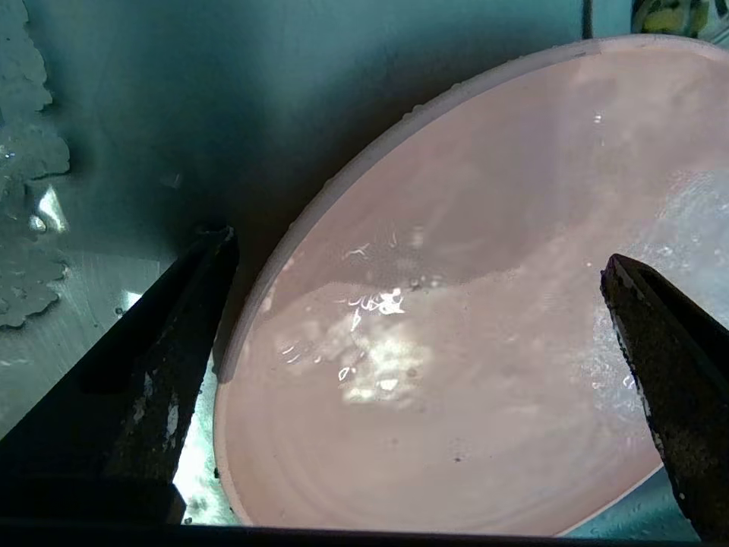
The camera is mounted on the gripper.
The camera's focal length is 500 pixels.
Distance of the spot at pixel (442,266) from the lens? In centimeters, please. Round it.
14
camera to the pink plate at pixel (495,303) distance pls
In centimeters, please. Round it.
15
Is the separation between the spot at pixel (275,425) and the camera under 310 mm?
yes
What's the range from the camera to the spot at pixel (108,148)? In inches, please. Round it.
4
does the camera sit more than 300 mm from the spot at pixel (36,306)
no
